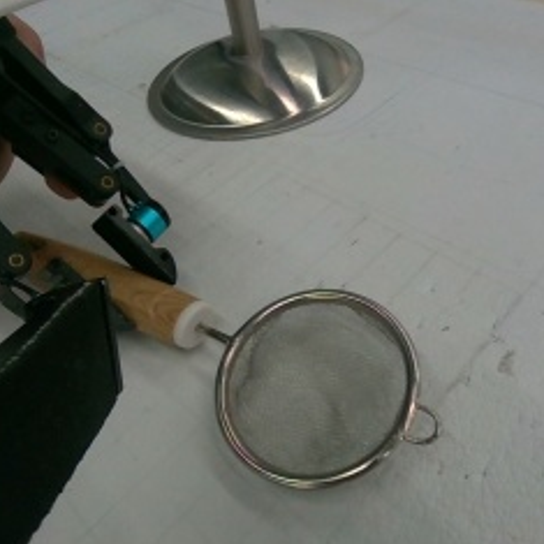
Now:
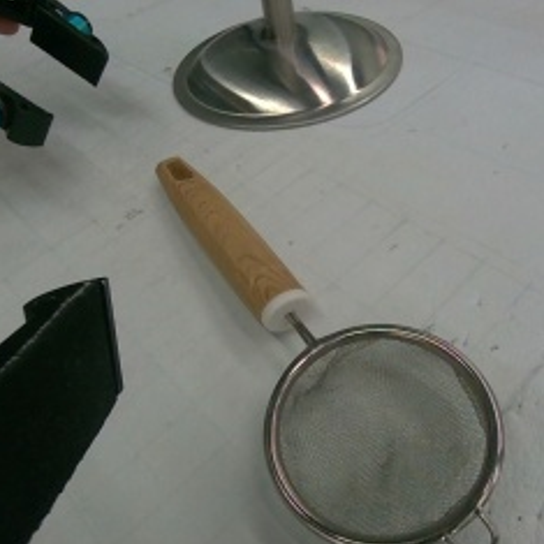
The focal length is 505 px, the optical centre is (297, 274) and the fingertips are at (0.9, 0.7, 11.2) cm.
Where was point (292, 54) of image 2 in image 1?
[261, 68]
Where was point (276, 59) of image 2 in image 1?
[246, 73]
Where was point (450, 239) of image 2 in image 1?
[406, 233]
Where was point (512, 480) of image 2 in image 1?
[460, 443]
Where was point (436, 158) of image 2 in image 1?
[394, 160]
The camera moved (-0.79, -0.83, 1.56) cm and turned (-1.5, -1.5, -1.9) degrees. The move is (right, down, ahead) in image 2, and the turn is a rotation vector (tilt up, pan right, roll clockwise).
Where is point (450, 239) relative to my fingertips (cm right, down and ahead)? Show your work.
In image 1: (406, 233)
Lens distortion: small
With the camera's turn undone = (406, 233) rotated by (1.5, 1.5, 1.9) degrees = (422, 223)
Shift in x = 422 - 450 = -28 px
Pixels from centre = 422 - 297 = 125 px
Depth = (focal length * move right - pixels from centre * move ahead) / shift = (505 * (-0.79) - 125 * 1.56) / (-28) = (-398.95 - 195) / (-28) = -593.95 / (-28) = 21.2 cm
Right of the camera = (x - centre x) * depth / focal length = (450 - 297) * 21.2 / 505 = 6.4 cm
Down from the camera = (y - centre y) * depth / focal length = (239 - 274) * 21.2 / 505 = -1.5 cm
From the fingertips = (right, down, depth) - fingertips = (6.4, -1.5, 21.2) - (0.9, 0.7, 11.2) = (5.5, -2.2, 10.0) cm
Would the fingertips close on that exact spot? no
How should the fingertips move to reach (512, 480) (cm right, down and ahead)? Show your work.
In image 1: (460, 443)
Lens distortion: small
With the camera's turn undone = (460, 443) rotated by (1.5, 1.5, 1.9) degrees = (468, 435)
Shift in y = 435 - 480 = -45 px
Pixels from centre = 435 - 274 = 161 px
Depth = (focal length * move down - pixels from centre * move ahead) / shift = (505 * (-0.83) - 161 * 1.56) / (-45) = (-419.15 - 251.16) / (-45) = -670.31 / (-45) = 14.9 cm
Right of the camera = (x - centre x) * depth / focal length = (512 - 297) * 14.9 / 505 = 6.3 cm
Down from the camera = (y - centre y) * depth / focal length = (480 - 274) * 14.9 / 505 = 6.1 cm
From the fingertips = (right, down, depth) - fingertips = (6.3, 6.1, 14.9) - (0.9, 0.7, 11.2) = (5.4, 5.4, 3.7) cm
Would the fingertips close on that exact spot? no
